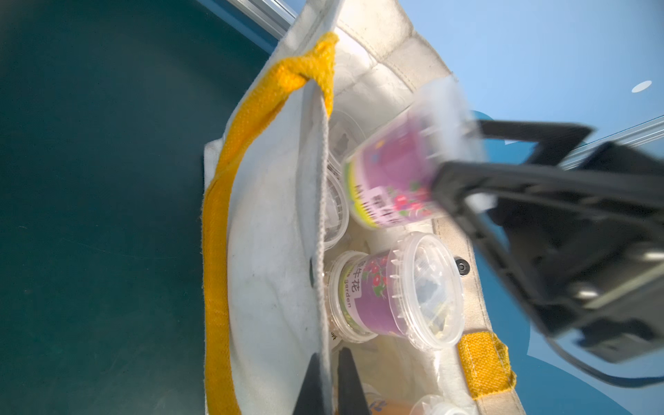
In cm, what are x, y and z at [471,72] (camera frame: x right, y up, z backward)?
(28.8, 26.9, -46.6)

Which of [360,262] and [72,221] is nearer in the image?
[360,262]

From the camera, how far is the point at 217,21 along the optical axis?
1.100 ft

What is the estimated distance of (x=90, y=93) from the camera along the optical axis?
22.8 centimetres

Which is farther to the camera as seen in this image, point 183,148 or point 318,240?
point 183,148

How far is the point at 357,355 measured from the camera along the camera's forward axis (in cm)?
20.3

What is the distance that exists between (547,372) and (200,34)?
104.7 centimetres

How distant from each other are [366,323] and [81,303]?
235 millimetres

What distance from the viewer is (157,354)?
0.708 ft

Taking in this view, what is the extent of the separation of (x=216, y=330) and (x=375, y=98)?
20.5cm

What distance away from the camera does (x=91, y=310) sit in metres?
0.196

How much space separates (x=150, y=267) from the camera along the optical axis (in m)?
0.227

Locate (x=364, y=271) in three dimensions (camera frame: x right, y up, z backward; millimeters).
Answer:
(24, -36, -155)

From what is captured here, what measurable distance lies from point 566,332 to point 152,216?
1.035 feet

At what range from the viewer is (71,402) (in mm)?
178

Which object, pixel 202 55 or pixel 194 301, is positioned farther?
pixel 202 55

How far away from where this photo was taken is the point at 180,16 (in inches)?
11.93

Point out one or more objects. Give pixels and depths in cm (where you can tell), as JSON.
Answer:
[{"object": "purple-labelled seed jar", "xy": [391, 179], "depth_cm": 13.2}, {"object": "canvas bag", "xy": [273, 251]}]
